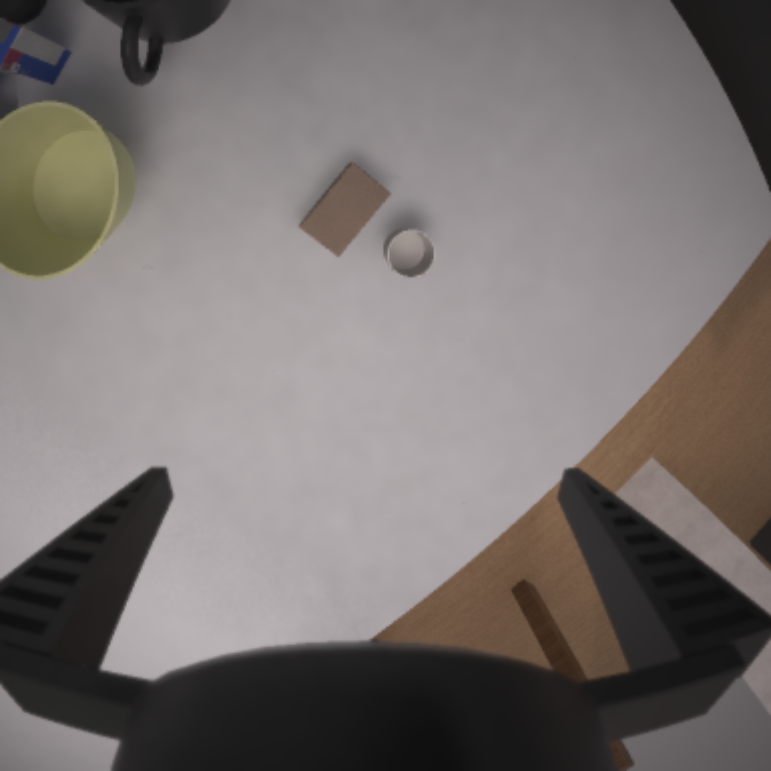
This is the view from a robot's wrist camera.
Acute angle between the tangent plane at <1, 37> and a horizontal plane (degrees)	1
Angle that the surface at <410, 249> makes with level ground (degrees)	1
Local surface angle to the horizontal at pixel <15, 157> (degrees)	81
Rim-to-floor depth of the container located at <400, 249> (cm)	1.9
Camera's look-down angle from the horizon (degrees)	62
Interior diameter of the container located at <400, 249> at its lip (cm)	3.1
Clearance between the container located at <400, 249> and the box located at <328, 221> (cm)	1.9
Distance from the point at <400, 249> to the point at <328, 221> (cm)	5.7
